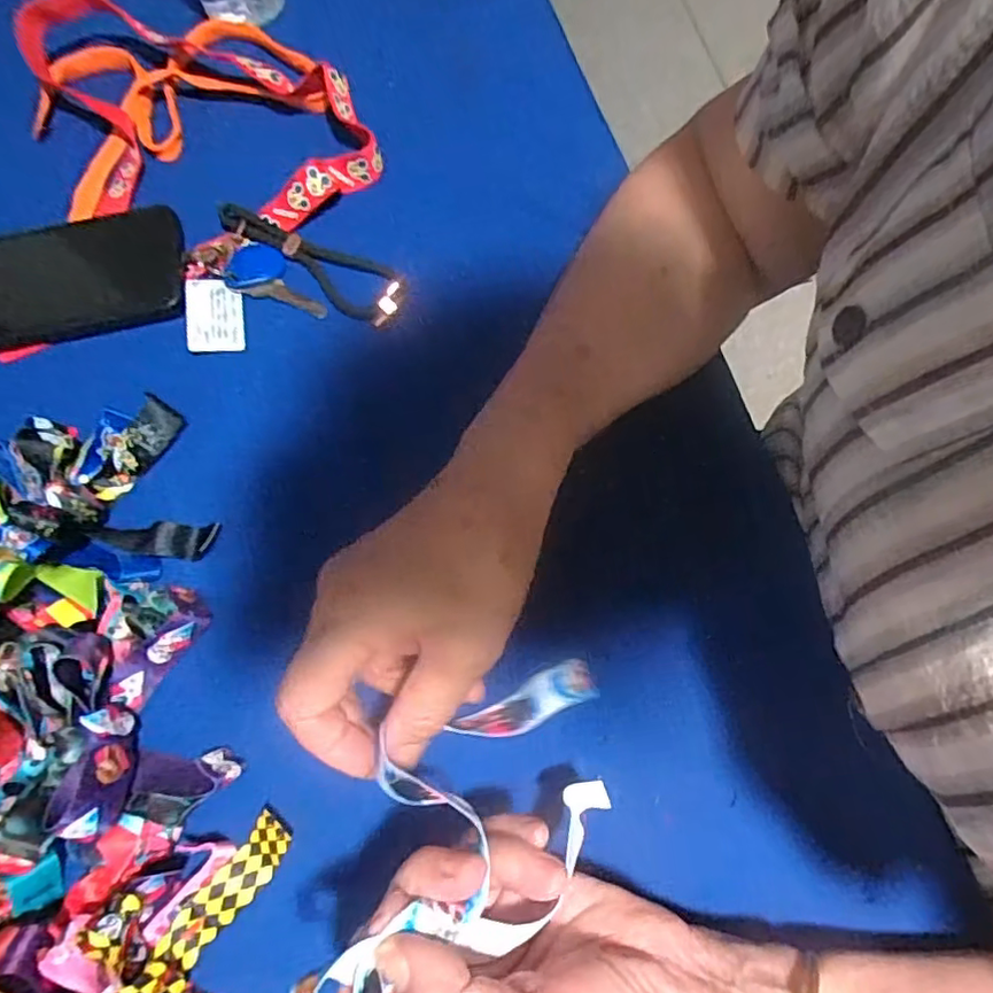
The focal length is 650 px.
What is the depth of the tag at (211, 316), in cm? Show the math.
Endpoints: (215, 279), (215, 353)
Real size ≈ 4.4 cm
Apparent size = 353 − 279 = 74 px
Depth = focal length × real size ÷ apparent size = 650 × 4.4 ÷ 74 = 38.6 cm
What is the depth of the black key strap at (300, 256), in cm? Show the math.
Endpoints: (220, 223), (402, 301)
Real size ≈ 12.0 cm
Apparent size = √((402 − 220)² + (301 − 223)²) = 198 px
Depth = focal length × real size ÷ apparent size = 650 × 12.0 ÷ 198 = 39.4 cm
